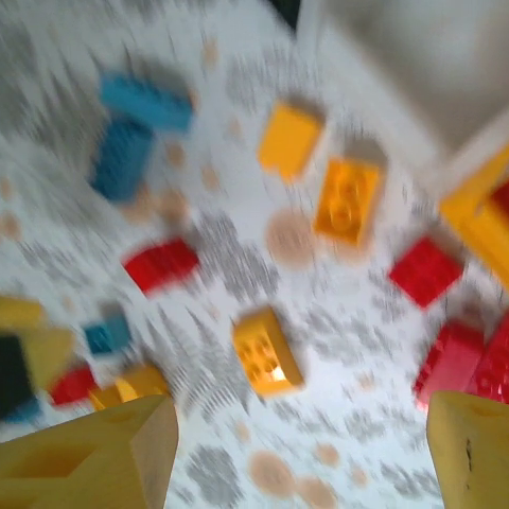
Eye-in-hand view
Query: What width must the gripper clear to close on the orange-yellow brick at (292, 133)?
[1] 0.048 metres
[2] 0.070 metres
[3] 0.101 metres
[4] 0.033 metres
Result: 4
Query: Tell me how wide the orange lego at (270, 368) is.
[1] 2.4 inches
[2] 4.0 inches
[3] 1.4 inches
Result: 3
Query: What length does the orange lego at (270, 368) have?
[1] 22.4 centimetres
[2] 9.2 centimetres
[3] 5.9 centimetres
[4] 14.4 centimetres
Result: 3
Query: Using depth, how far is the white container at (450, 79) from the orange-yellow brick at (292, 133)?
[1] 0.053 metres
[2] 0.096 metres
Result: 2
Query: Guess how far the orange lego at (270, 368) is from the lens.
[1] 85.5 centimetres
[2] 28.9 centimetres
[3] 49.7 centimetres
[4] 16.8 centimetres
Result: 2
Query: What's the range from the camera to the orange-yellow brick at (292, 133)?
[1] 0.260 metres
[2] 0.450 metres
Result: 1
